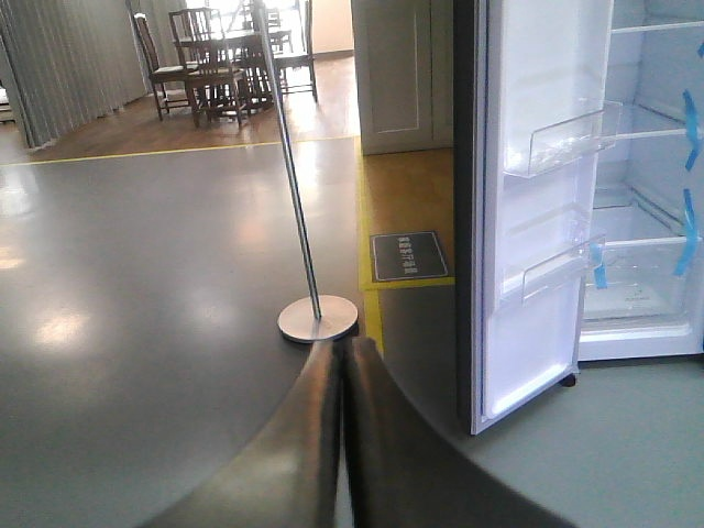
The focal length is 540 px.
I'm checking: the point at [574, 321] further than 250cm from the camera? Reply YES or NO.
NO
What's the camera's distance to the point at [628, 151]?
1.687m
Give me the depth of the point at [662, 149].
1.510m
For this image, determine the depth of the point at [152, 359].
1.766m
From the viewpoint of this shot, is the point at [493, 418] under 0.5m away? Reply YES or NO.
NO
